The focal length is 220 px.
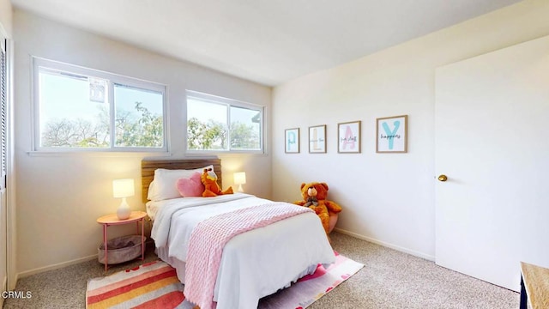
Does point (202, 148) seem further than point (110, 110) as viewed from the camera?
Yes

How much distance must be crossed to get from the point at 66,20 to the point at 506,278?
4.71 meters

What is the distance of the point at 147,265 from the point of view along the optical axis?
2.28m

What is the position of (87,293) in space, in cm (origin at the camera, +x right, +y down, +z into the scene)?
(-154, 115, 180)

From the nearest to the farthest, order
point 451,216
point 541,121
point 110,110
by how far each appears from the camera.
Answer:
point 541,121, point 451,216, point 110,110

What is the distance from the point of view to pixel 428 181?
2406 millimetres

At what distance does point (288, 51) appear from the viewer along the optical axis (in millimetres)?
2760

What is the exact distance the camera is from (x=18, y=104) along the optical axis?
2031 millimetres

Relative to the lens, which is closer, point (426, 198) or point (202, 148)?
point (426, 198)

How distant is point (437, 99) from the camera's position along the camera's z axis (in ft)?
7.44

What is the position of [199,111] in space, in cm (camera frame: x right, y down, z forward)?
(-117, -68, 340)

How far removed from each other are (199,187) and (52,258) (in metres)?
1.54

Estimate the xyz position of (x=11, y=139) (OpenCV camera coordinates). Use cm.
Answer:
(-227, -13, 188)

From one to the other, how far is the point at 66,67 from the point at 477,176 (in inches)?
167

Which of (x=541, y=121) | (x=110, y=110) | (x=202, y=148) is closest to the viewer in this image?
(x=541, y=121)

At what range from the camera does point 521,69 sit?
180 cm

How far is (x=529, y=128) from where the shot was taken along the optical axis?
5.79ft

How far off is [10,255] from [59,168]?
0.81 m

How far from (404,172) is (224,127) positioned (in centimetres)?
273

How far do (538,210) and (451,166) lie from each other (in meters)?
0.64

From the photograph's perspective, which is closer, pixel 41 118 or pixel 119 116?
pixel 41 118

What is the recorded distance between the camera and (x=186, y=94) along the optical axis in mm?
3168

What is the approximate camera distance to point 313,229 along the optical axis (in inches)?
77.9
